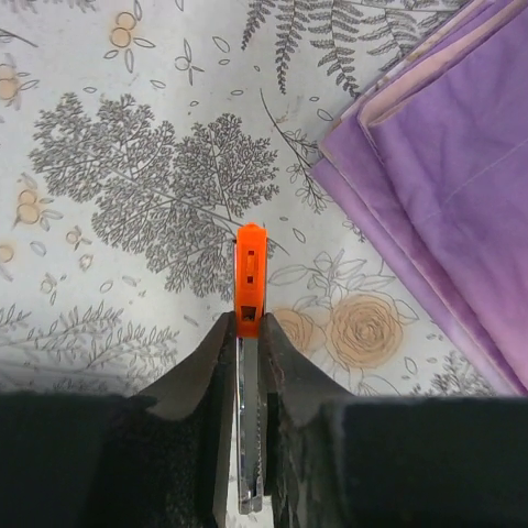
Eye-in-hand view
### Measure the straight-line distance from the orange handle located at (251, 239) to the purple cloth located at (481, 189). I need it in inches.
approx. 4.9 inches

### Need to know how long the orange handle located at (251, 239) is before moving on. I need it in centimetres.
approx. 3.7 centimetres

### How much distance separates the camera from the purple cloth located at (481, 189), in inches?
approx. 7.7 inches

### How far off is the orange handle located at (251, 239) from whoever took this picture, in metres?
approx. 0.135 metres

